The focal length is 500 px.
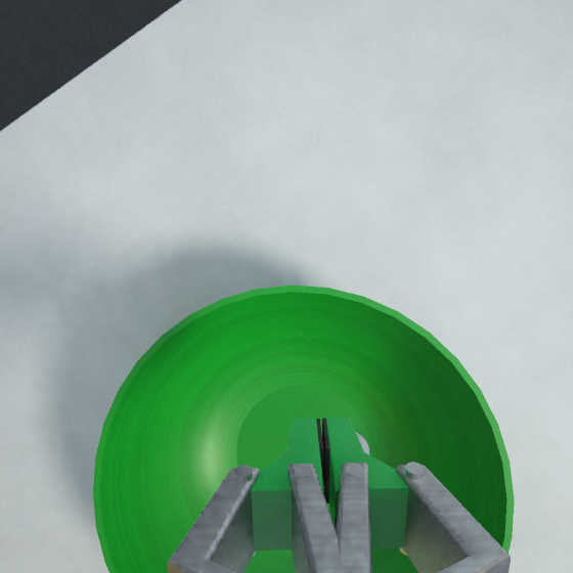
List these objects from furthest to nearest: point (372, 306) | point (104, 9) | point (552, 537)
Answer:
point (104, 9) > point (552, 537) > point (372, 306)

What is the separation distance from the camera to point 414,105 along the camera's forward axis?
0.29 metres

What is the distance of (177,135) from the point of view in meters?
0.30

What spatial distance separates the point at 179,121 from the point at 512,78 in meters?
0.20

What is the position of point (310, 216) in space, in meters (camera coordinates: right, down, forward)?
(0.014, -0.041, 0.292)

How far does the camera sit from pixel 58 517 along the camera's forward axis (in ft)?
0.99

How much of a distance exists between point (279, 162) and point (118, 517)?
8.20 inches

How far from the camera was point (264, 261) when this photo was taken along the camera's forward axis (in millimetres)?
293

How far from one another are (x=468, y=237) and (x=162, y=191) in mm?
182

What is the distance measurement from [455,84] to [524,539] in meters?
0.26

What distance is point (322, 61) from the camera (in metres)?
0.29

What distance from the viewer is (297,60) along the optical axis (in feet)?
0.97

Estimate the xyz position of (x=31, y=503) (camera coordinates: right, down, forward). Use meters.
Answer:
(-0.156, 0.133, 0.303)

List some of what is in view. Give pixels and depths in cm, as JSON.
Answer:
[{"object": "bowl", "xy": [251, 399], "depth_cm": 28.7}]

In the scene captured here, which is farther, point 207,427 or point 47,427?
point 47,427

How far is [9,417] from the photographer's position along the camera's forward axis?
0.31 meters

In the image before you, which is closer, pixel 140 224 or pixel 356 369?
pixel 356 369

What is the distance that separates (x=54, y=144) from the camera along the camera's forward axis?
307 mm
